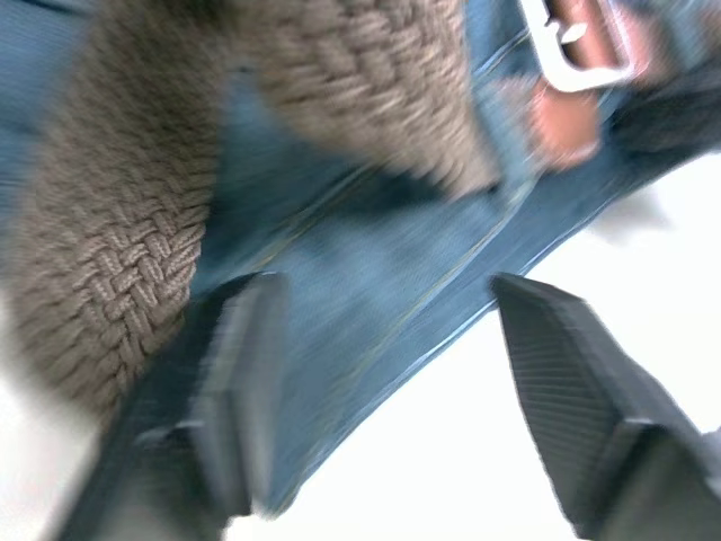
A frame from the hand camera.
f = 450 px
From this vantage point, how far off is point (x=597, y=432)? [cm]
6.1
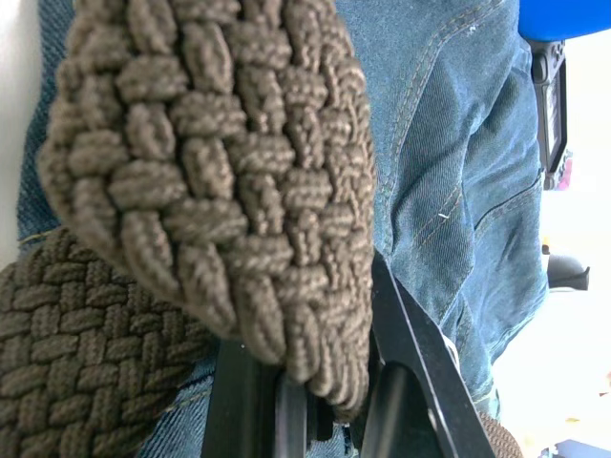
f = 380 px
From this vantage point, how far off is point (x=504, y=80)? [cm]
23.3
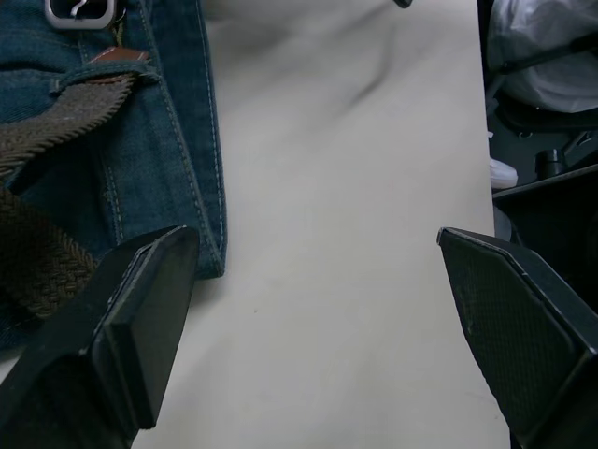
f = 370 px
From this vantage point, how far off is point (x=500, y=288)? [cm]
7.3
